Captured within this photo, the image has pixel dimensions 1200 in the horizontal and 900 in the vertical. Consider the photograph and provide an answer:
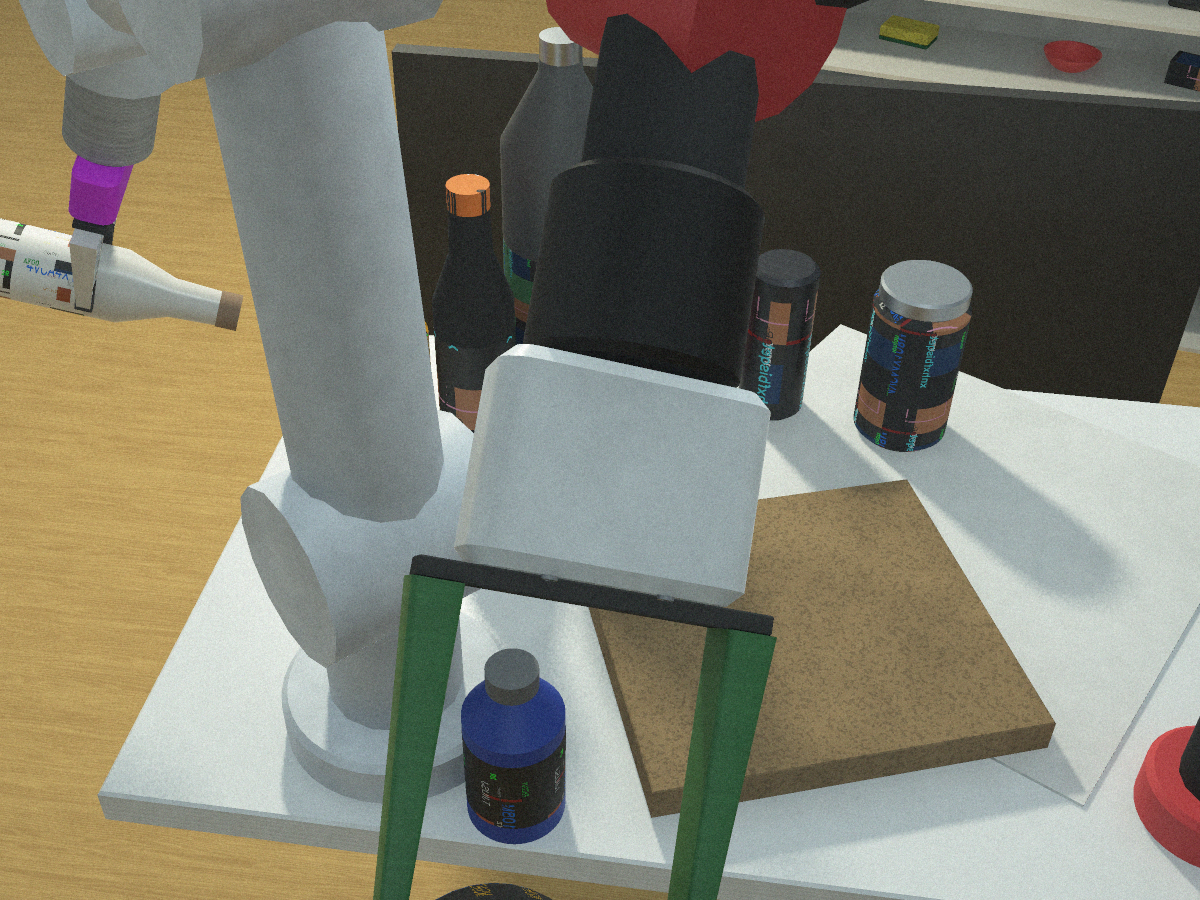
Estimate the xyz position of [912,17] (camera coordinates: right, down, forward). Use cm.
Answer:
(54.2, -75.0, 236.2)

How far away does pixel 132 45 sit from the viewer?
86.9 centimetres

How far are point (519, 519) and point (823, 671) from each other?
53.5 centimetres

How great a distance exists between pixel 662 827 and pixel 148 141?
1.951 feet

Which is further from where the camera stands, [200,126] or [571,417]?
[200,126]

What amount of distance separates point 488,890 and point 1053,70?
6.865 feet

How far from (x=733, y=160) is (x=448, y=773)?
1.674ft

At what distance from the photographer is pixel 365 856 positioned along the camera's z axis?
151.7cm

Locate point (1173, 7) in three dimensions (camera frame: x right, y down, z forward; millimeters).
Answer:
(874, -675, 2076)

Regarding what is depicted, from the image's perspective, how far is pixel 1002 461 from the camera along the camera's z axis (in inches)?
42.22

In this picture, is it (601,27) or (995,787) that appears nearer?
(601,27)

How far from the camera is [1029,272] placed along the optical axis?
1.382m

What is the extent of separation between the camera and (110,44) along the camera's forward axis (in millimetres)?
855

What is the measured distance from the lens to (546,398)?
0.377 m

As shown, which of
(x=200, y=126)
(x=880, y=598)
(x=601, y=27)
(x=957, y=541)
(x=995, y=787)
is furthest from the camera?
(x=200, y=126)

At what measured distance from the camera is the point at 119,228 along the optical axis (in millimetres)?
2572

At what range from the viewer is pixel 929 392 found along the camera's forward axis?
1036 mm
